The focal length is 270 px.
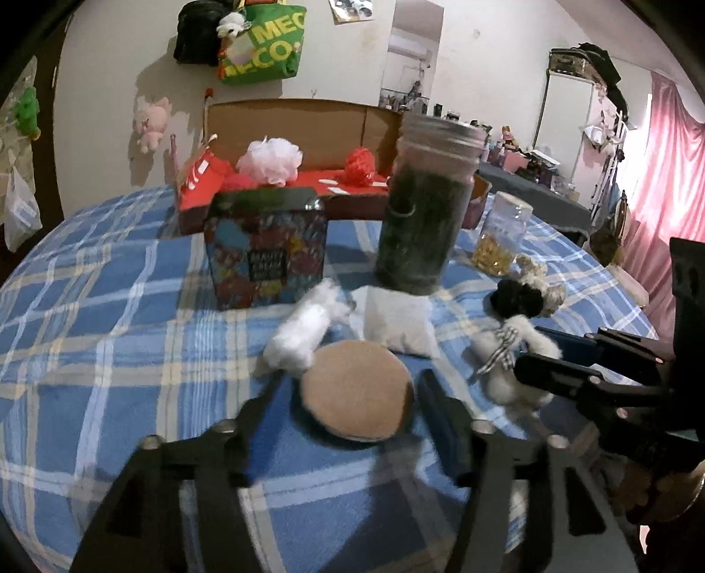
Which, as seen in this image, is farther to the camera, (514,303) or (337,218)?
(337,218)

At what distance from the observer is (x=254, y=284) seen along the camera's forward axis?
156 millimetres

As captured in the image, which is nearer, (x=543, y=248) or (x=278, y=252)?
(x=278, y=252)

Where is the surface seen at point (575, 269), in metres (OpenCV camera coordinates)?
(0.341, -0.057, 0.309)

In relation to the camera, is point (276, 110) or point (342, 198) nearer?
point (342, 198)

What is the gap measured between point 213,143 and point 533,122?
2.166 m

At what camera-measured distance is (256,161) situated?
0.318 m

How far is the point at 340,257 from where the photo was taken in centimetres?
22.4

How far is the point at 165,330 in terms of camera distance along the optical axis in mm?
132

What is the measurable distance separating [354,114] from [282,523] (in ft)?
1.783

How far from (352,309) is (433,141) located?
0.369 feet

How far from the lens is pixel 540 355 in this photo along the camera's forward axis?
11.8 centimetres

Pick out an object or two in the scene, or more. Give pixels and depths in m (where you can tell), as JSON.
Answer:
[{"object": "white cotton wad", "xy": [304, 326], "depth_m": 0.123}, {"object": "blue plaid tablecloth", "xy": [110, 352]}, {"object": "round tan powder puff", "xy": [357, 389], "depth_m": 0.111}, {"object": "white pouch", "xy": [396, 323], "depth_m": 0.159}, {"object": "tall dark jar", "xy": [424, 206], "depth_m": 0.159}, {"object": "patterned box", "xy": [266, 247], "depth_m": 0.142}]

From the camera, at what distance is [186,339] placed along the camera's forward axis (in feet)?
0.429

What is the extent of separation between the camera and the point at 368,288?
17.5 centimetres

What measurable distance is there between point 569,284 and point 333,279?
300 millimetres

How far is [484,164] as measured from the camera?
3.503 ft

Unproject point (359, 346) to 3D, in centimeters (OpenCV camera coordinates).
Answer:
(0.3, 1.9, 12.8)
